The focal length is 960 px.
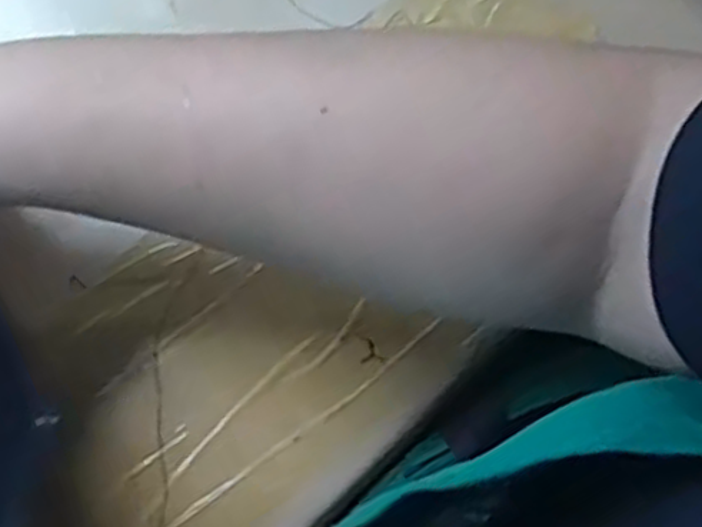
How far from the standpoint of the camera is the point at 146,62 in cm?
25.6

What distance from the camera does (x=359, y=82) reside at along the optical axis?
245 millimetres

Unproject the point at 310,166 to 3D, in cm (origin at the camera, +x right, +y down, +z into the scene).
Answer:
(-1.1, -2.5, 24.9)

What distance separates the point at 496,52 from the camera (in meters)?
0.250

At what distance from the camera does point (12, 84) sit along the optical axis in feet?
0.829

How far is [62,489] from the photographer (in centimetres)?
33.0

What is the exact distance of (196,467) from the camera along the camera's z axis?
1.127 ft

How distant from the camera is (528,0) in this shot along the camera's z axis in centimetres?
40.5

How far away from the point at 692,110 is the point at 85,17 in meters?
0.248

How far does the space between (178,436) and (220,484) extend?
0.023 meters

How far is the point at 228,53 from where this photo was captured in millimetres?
257

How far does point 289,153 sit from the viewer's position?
248mm

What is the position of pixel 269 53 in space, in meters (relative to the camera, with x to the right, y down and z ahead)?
(-0.022, -0.056, 0.255)

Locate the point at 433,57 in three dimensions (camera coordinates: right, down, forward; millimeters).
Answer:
(22, -54, 250)

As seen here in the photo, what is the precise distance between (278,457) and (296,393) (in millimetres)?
24
